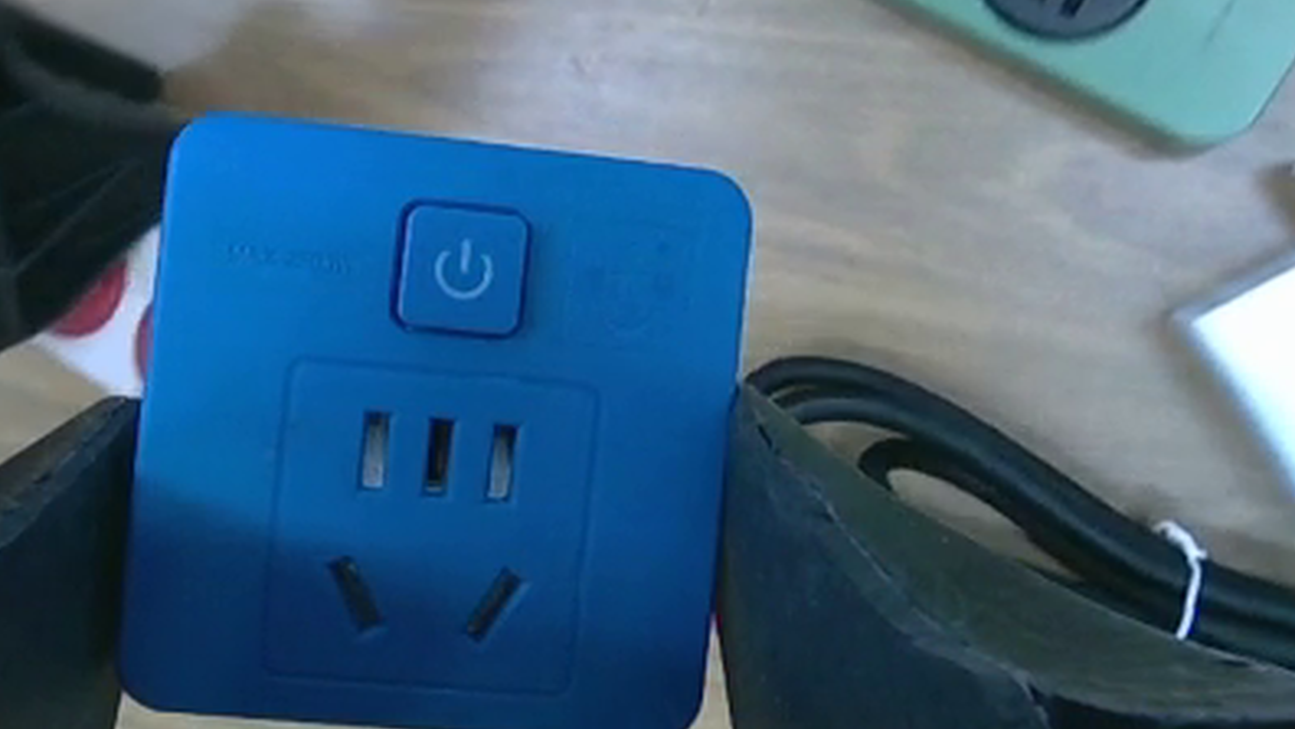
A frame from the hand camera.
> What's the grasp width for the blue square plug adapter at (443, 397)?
56 millimetres
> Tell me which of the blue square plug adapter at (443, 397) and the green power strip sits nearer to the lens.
the blue square plug adapter
